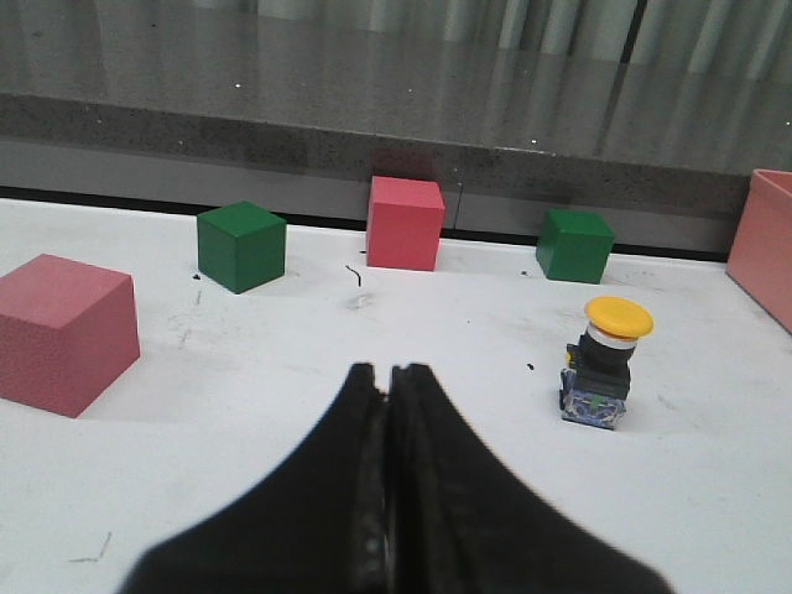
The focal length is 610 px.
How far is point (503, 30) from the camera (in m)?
1.116
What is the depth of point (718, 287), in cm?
56.5
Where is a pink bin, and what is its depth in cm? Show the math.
Position in the image: (760, 259)
Edge pixels: (759, 170), (759, 302)
Size in the image = 302 - 170 = 132 px
Physical size ≈ 11.8 cm
Distance from the camera = focal length * physical size / size in the image = 610 * 11.8 / 132 = 54.5 cm
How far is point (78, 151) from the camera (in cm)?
53.6
